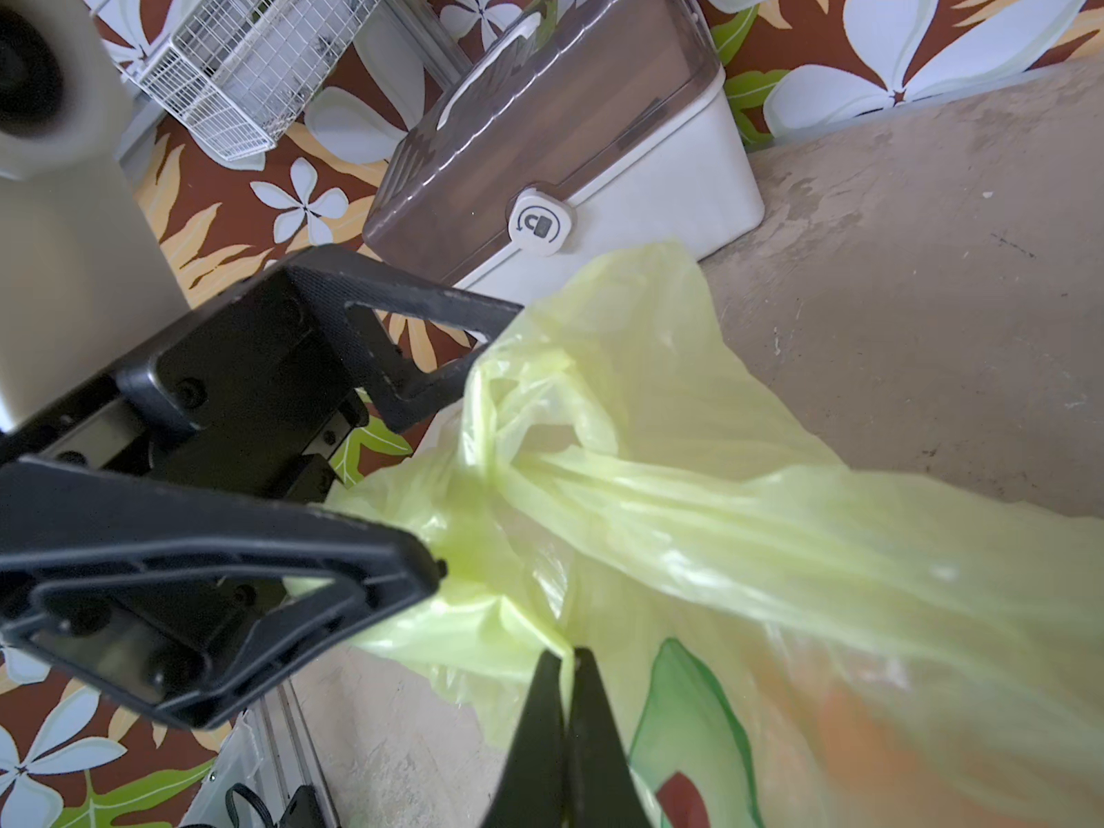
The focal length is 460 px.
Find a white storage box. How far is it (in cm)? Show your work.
Location: (579, 153)
Edges: (378, 193), (727, 102)
Size in the image = √((727 - 378)² + (193 - 102)²) = 361 px
True size ≈ 30.8 cm
Depth = focal length × true size / size in the image = 460 × 30.8 / 361 = 39.2 cm
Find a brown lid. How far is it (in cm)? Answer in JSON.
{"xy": [574, 87], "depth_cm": 32.8}
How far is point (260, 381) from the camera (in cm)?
13.7
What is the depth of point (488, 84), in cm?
38.5
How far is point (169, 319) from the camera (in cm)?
13.8
